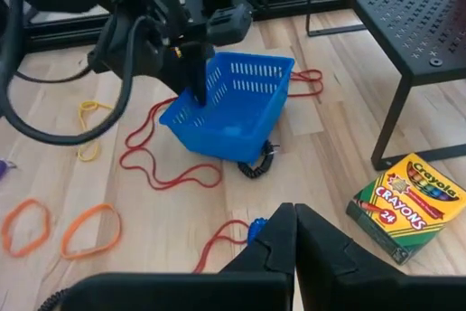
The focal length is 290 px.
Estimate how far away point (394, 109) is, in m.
0.268
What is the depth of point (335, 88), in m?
0.430
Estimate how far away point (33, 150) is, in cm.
38.2
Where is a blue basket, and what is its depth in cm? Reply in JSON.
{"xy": [233, 143], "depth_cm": 31.2}
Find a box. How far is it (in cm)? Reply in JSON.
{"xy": [404, 208], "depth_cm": 27.7}
